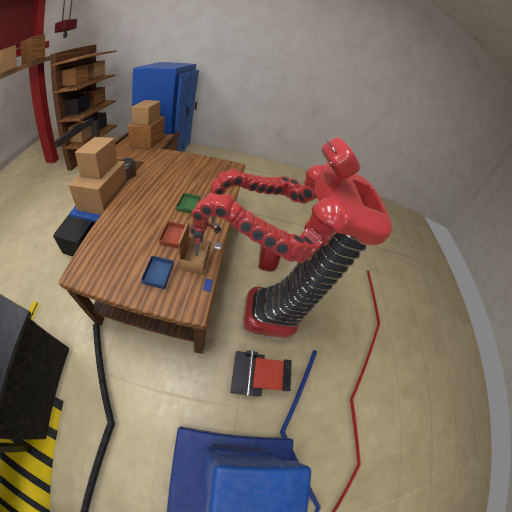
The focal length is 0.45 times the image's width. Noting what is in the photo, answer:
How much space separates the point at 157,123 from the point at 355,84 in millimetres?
3268

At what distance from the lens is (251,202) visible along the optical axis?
130.58 inches

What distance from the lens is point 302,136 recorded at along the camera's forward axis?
3.883m

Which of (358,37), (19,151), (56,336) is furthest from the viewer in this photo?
(19,151)

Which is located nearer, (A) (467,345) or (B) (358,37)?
(B) (358,37)

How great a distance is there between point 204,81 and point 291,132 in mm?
1864

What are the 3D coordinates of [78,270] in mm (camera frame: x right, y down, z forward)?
(-1217, 99, 1255)

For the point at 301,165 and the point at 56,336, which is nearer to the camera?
the point at 56,336

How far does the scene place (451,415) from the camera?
175.8 centimetres

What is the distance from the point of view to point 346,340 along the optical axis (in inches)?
88.88

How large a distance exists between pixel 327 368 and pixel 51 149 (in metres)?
5.523

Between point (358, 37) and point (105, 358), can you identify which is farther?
point (358, 37)

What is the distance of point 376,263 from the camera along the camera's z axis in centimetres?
315.8

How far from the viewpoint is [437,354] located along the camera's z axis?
234.7 cm

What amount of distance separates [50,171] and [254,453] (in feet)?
16.359

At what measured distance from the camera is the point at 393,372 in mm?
2094

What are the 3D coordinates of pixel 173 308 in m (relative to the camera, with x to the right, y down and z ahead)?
(-0.494, 0.314, 1.298)

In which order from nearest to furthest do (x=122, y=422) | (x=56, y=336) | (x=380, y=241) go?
(x=380, y=241) < (x=122, y=422) < (x=56, y=336)

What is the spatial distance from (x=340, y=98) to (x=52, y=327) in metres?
5.155

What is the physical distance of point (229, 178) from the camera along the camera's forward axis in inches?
45.22

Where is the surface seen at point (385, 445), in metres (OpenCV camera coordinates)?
(1.329, 1.945, 1.531)

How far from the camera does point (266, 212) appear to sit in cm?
325.0

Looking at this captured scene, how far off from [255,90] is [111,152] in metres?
2.873
